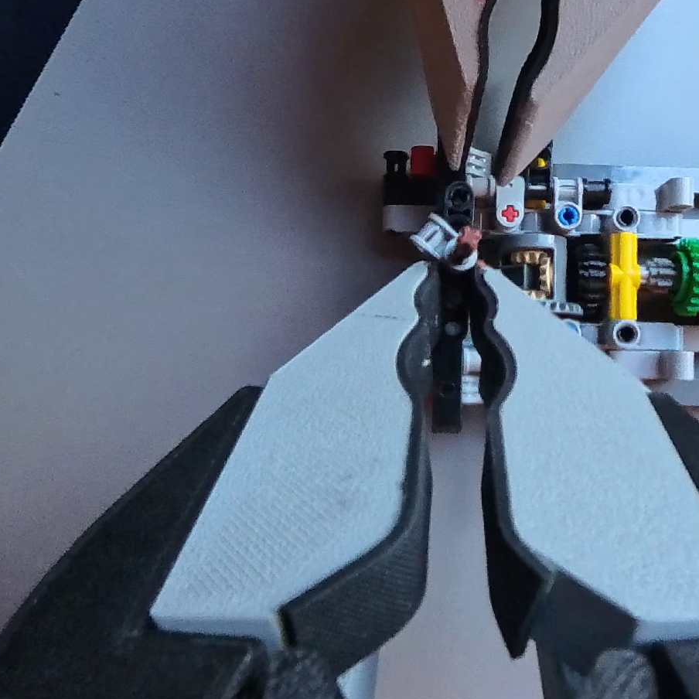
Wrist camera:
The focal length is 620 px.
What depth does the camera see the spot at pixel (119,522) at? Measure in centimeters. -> 8.1 cm
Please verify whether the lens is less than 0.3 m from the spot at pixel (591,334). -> yes
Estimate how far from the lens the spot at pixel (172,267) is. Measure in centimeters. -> 20.1 cm
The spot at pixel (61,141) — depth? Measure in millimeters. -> 205 mm
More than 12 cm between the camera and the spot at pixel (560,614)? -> no
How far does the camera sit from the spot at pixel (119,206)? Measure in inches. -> 8.0 in
